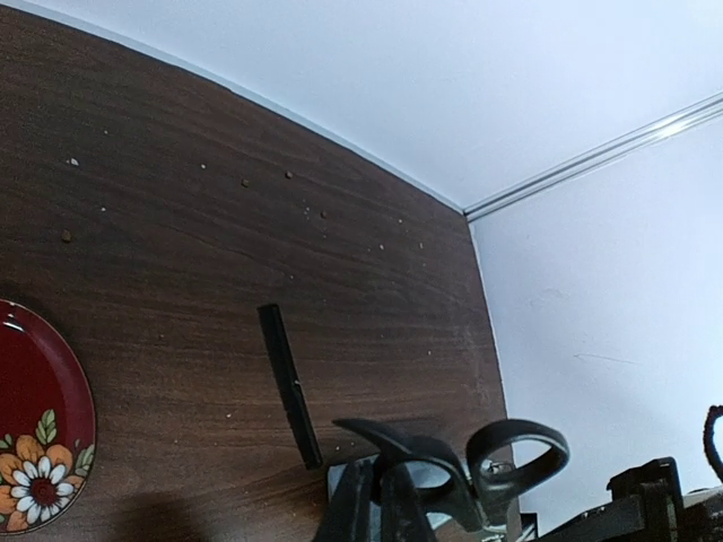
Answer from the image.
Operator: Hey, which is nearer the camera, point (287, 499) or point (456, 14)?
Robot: Point (287, 499)
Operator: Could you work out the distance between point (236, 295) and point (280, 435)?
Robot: Approximately 0.141 meters
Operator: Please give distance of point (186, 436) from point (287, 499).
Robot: Approximately 0.115 meters
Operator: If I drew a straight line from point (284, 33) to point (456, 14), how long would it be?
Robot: Approximately 0.219 meters
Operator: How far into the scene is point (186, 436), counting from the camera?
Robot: Approximately 0.268 meters
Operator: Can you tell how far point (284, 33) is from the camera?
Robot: Approximately 0.391 meters
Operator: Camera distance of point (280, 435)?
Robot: Approximately 0.334 meters
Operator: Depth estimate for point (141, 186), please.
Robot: Approximately 0.302 meters
